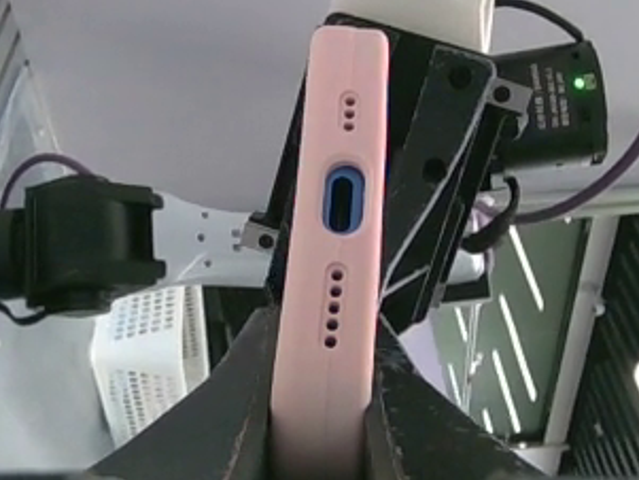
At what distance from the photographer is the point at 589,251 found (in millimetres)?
4831

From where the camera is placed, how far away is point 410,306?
308 mm

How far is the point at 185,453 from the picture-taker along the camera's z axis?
0.08m

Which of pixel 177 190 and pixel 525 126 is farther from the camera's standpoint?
pixel 177 190

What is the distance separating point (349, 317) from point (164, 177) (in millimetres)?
838

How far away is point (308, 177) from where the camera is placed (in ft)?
0.39

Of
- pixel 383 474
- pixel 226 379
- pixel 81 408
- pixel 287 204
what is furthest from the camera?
pixel 81 408

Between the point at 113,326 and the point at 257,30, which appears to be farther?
the point at 113,326

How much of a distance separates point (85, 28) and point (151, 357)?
34.8 centimetres

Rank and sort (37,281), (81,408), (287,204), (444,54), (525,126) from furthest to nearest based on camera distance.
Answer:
1. (81,408)
2. (37,281)
3. (525,126)
4. (287,204)
5. (444,54)

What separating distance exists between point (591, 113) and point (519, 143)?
33mm

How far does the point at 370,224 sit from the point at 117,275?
436 millimetres

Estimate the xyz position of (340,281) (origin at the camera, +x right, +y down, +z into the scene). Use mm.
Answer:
(3, 5, 111)

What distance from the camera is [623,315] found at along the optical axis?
15.737 feet

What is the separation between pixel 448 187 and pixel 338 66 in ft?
0.58

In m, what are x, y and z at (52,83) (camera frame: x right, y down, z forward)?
(-0.267, -0.156, 0.830)

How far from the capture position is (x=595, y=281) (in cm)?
493.2

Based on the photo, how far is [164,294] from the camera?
942 mm

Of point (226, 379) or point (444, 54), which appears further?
point (444, 54)

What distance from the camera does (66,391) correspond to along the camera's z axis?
0.84 meters

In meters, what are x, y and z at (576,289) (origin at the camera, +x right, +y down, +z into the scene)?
(1.531, 0.296, 4.949)

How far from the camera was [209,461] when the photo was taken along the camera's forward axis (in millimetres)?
81
